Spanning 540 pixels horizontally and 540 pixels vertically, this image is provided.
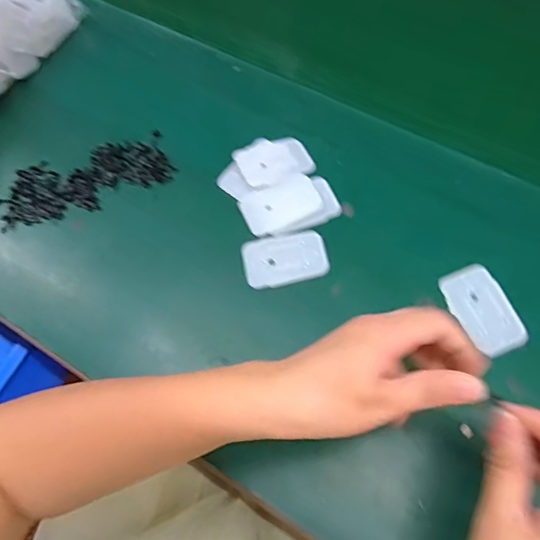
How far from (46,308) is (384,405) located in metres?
0.30

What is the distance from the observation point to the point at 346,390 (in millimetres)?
248

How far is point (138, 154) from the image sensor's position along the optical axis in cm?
47.3

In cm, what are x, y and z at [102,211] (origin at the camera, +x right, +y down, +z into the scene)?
(-15.6, -5.5, 45.1)

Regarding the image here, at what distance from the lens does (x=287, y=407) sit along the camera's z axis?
0.25 m

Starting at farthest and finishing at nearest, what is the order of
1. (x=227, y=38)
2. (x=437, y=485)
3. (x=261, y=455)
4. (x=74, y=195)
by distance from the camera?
1. (x=227, y=38)
2. (x=74, y=195)
3. (x=261, y=455)
4. (x=437, y=485)

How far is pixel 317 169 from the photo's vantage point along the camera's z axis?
0.45 metres

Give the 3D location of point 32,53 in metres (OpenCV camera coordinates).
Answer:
(-0.257, -0.234, 0.524)

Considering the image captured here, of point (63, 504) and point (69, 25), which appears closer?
point (63, 504)

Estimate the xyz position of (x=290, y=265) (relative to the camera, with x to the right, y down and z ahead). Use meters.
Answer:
(0.018, -0.004, 0.409)

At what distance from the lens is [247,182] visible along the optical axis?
437mm

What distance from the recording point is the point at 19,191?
18.08 inches

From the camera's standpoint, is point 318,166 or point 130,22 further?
point 130,22

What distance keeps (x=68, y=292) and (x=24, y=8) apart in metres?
0.31

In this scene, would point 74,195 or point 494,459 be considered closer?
point 494,459

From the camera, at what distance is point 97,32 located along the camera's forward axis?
1.784 feet

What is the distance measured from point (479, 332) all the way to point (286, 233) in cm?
17.7

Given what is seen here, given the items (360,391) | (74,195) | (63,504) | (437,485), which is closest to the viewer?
(360,391)

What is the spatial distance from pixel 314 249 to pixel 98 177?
220 millimetres

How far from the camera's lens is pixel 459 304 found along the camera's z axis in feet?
1.25

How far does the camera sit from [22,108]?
0.52 m

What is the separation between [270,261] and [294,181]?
80 millimetres

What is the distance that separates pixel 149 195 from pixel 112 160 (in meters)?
0.06
